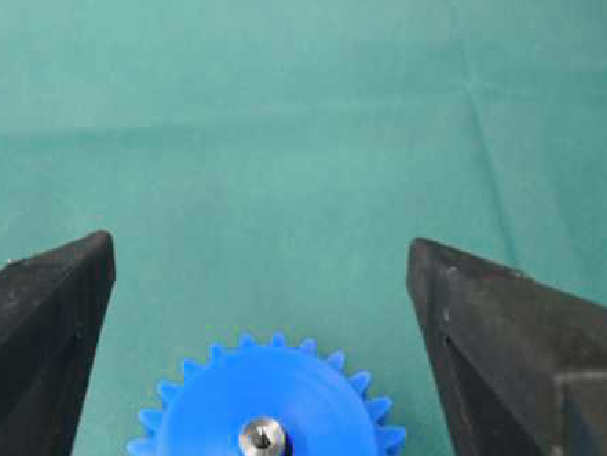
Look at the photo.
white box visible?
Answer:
nope
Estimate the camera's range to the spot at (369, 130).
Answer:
Around 34.1 centimetres.
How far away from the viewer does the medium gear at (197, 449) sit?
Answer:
Estimated at 23.5 centimetres.
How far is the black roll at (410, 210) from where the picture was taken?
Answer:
This photo doesn't show any black roll.
